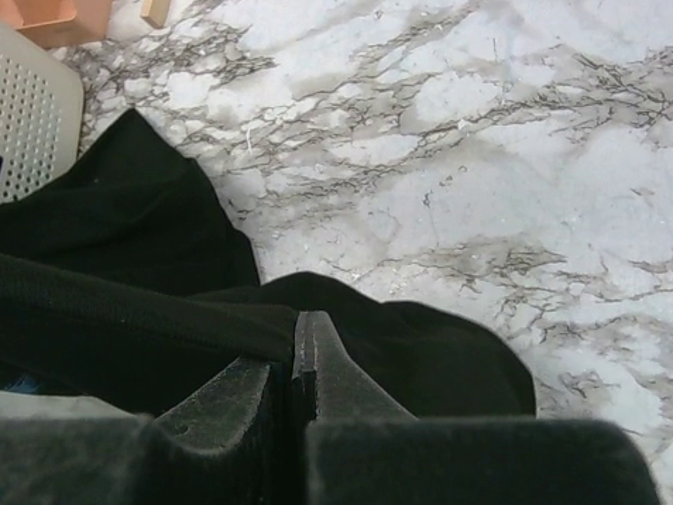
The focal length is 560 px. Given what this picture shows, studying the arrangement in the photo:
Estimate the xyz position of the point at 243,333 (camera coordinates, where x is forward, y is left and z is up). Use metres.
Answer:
(0.126, 0.021, -0.018)

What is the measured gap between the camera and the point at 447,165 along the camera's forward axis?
436mm

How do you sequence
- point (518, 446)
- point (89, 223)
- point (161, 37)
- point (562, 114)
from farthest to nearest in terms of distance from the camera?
point (161, 37) → point (89, 223) → point (562, 114) → point (518, 446)

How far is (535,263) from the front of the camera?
398 mm

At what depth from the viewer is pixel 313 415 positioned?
8.0 cm

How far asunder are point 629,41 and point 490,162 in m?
0.130

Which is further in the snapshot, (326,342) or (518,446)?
(326,342)

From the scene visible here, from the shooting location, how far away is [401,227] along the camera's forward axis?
0.441 m

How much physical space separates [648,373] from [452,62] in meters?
0.272

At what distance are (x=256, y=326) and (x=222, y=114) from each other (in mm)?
440

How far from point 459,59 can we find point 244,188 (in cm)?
21.4

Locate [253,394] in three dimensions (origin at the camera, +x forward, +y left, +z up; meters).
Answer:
(0.089, 0.013, -0.023)

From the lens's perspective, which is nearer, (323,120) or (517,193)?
(517,193)

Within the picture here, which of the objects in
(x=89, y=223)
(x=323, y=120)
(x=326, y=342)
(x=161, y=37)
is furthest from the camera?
(x=161, y=37)

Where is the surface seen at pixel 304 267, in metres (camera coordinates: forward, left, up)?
(0.466, 0.027, -0.012)

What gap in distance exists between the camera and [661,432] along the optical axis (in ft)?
1.148

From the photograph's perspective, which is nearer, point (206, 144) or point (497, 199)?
point (497, 199)

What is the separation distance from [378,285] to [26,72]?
39.9 cm

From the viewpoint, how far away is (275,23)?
0.529m

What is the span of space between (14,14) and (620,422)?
0.748 meters

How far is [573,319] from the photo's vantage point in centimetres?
38.2

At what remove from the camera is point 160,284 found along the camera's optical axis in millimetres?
442

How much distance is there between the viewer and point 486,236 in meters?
0.415
